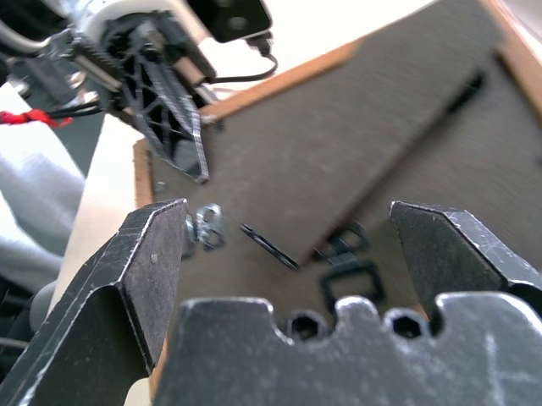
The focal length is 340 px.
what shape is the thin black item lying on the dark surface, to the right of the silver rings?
a short, thin stick shape
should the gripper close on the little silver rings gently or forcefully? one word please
gently
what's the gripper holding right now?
nothing, its jaws are open
Point <371, 218> and point <196, 205>: which of them is farther from the lens?
point <196, 205>
